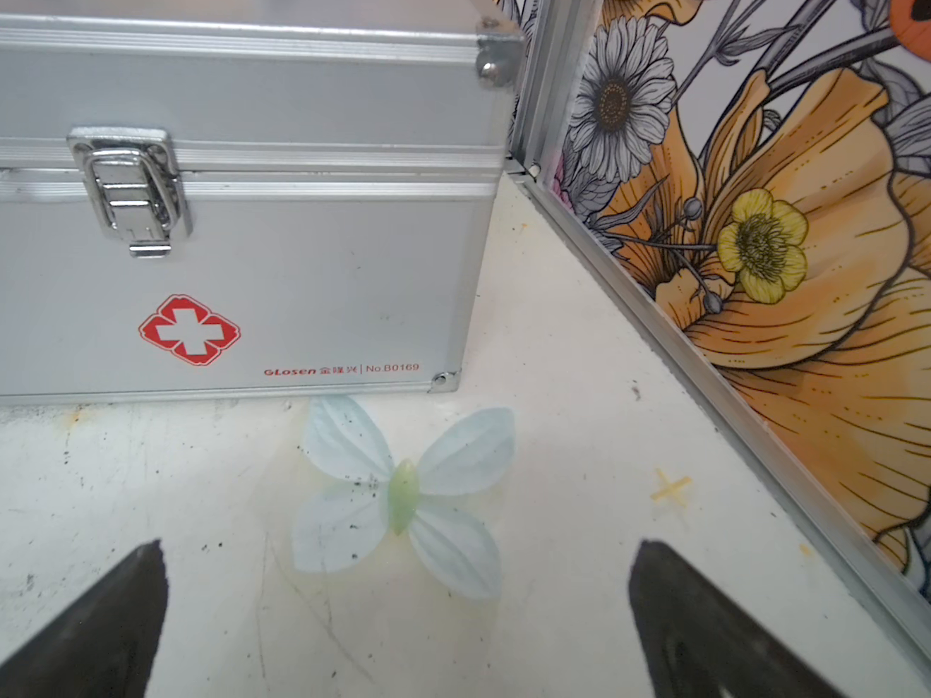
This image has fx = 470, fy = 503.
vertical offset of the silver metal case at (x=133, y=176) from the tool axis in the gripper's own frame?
Up 5.2 cm
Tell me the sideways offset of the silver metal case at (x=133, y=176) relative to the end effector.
Left 8.4 cm
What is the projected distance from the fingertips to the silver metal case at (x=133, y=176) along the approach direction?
9.2 cm
